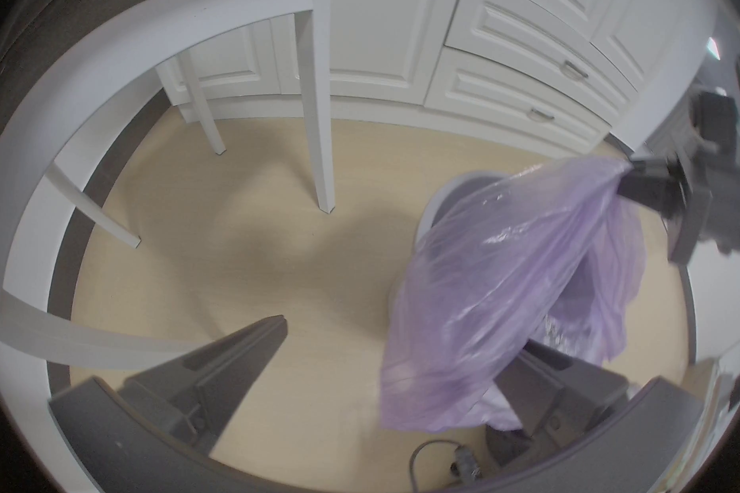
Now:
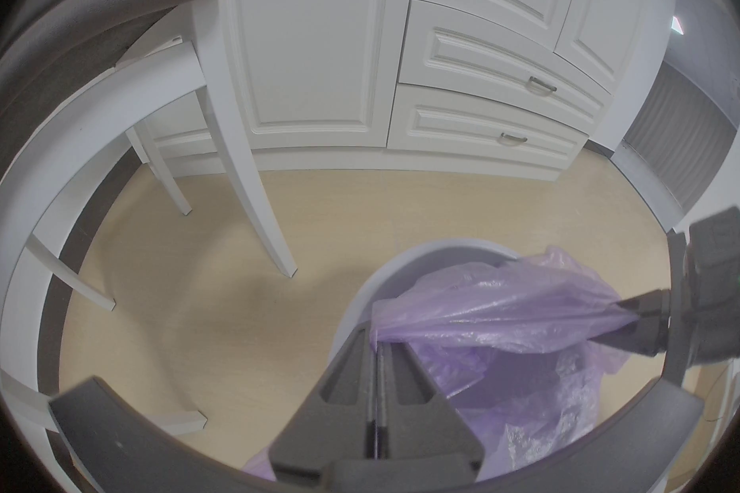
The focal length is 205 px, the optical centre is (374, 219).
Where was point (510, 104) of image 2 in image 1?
[544, 82]
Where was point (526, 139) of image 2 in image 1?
[553, 118]
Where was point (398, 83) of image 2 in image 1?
[444, 46]
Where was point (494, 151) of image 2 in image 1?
[522, 124]
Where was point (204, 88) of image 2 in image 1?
[309, 12]
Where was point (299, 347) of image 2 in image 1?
[335, 277]
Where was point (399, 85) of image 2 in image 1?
[445, 48]
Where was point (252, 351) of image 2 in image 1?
[288, 279]
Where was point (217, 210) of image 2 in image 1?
[253, 150]
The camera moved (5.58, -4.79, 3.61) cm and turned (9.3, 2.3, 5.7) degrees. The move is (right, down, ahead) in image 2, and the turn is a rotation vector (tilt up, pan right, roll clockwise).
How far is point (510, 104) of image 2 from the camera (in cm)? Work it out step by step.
Match in image 1: (544, 82)
Lens distortion: too large to triangulate
Estimated depth ≈ 45.0 cm
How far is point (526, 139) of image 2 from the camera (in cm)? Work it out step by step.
Match in image 1: (553, 118)
Lens distortion: too large to triangulate
Estimated depth ≈ 54.0 cm
